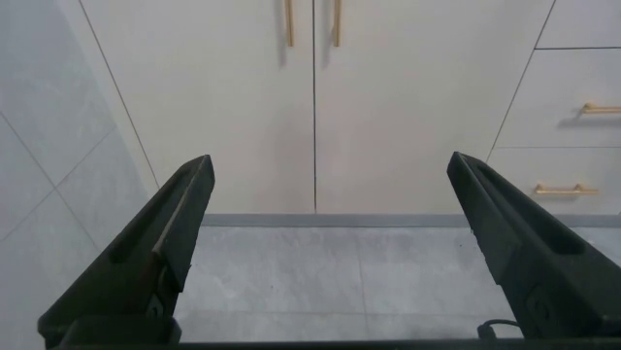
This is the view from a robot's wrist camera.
Who is nearer to the camera, pixel (88, 131) or pixel (515, 153)? Use a full sentence.

Between pixel (88, 131) and pixel (515, 153), the one more in the foreground is pixel (88, 131).

What's the z-distance of the double cabinet doors near (312, 97) from the camera? In millimetres, please. Use a full sentence.

By my estimate, the double cabinet doors near (312, 97) are 652 mm from the camera.

So is pixel (236, 138) further from the camera than 400 mm, would you say? (yes/no)

yes

Which sits closer to the camera, pixel (81, 31) or pixel (603, 143), in this frame? Use a full sentence.

Comparing how far pixel (81, 31) and pixel (603, 143) are from the camera, the nearer is pixel (81, 31).

What's the depth to pixel (391, 206)? In millimetres, please. Use a full sentence.

The camera is separated from pixel (391, 206) by 871 mm.

Check: pixel (43, 156) nearer than 800 mm to camera? (yes/no)

yes

